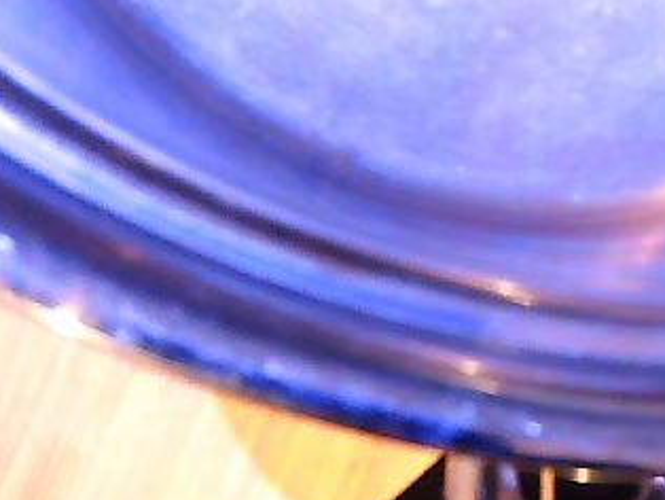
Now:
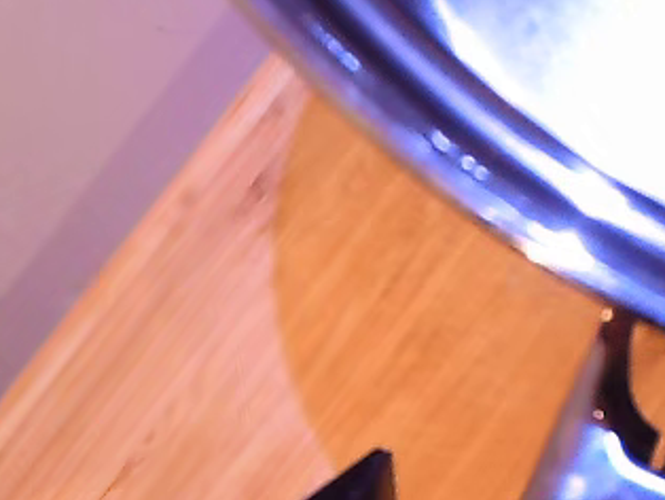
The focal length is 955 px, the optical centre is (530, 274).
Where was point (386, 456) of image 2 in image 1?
on the gripper
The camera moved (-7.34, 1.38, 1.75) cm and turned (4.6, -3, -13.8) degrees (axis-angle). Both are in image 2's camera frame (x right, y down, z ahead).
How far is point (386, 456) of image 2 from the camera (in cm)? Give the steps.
Same point in image 1: it moves with the camera, so can't triangulate
Depth by eye ≈ 12.9 cm
